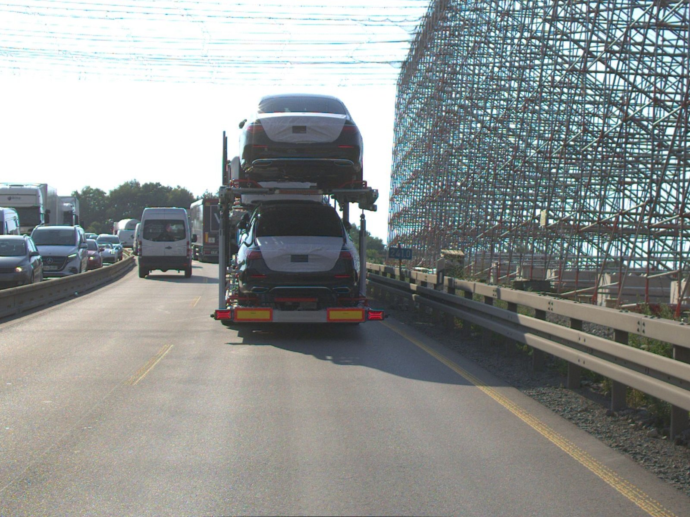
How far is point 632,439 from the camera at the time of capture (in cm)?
1145

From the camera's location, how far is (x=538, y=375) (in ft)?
54.8

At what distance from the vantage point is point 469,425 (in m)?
12.3

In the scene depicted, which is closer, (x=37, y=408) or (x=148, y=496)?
(x=148, y=496)

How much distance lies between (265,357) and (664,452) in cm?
884

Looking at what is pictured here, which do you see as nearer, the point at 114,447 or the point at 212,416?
the point at 114,447

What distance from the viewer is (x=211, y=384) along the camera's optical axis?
15.3 metres

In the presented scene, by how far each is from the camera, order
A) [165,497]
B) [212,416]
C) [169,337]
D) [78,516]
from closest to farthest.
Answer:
[78,516], [165,497], [212,416], [169,337]

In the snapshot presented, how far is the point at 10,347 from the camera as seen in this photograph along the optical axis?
2016 centimetres

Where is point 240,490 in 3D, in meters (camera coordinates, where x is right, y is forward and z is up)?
(-0.63, 8.96, -1.40)

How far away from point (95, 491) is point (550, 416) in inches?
204

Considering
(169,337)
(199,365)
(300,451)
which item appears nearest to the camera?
(300,451)

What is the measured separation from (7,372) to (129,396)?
8.46ft

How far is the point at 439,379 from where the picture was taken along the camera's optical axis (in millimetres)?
16138

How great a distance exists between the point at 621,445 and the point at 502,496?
2564 mm

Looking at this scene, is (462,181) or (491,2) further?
(462,181)

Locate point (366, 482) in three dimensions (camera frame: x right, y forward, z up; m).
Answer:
(0.14, 9.29, -1.40)

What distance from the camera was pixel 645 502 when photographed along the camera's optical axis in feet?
28.7

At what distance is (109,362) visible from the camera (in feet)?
58.8

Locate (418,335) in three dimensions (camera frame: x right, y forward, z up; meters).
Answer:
(1.17, 23.44, -1.21)

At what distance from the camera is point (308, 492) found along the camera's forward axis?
8861mm

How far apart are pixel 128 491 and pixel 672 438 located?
455 centimetres

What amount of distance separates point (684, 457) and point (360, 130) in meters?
11.7
